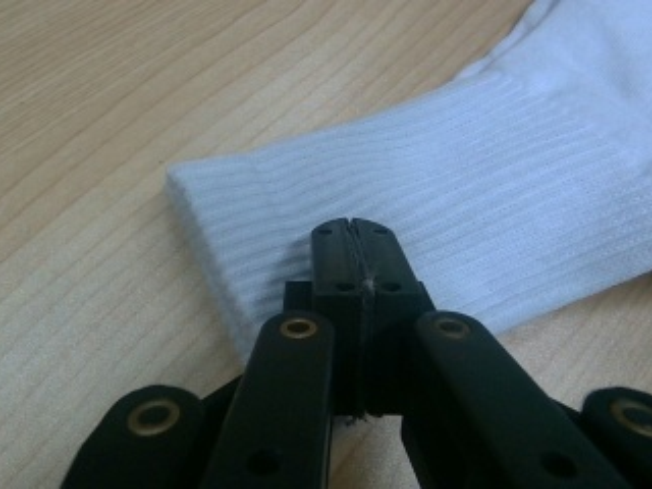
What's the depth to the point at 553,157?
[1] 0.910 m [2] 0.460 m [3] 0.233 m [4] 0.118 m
[4]

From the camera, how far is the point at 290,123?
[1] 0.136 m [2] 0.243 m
[1]

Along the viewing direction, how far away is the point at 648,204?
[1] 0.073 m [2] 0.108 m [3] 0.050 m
[2]

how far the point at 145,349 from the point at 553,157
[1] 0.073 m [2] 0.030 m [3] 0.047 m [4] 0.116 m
[4]

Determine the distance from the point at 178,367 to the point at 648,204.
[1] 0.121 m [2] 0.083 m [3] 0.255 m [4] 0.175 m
[1]

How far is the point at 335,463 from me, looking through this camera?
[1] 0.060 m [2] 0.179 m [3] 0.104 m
[3]

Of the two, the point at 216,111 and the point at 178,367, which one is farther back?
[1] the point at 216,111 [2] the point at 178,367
[1]

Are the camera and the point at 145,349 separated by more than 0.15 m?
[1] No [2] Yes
[1]

